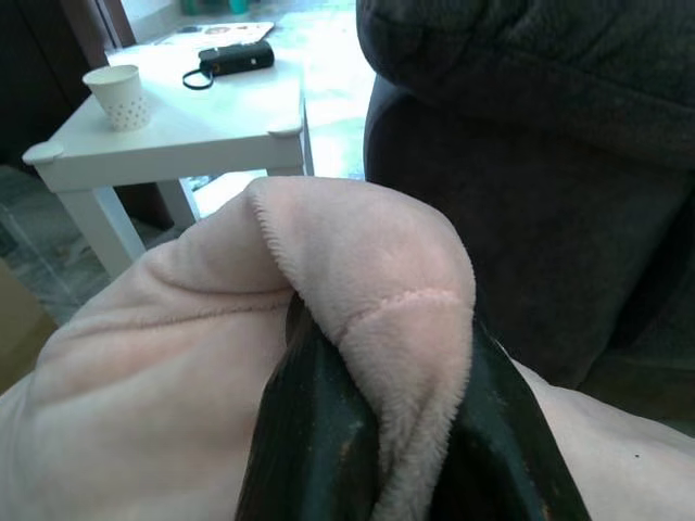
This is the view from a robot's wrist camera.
Figure out whether the point at [508, 162] or the point at [387, 268] is nearer the camera.
It looks like the point at [387, 268] is nearer.

How far is the point at [387, 268] from the point at [384, 36]?
Roughly 21.2 centimeters in a straight line.

In this picture, how far from the camera is the point at [384, 36]?
Around 23.5 centimeters.

closest to cam between the point at [367, 274] and the point at [38, 28]?
Looks like the point at [367, 274].

I want to know how far the point at [472, 96] is from the camera.
23.9 centimeters.

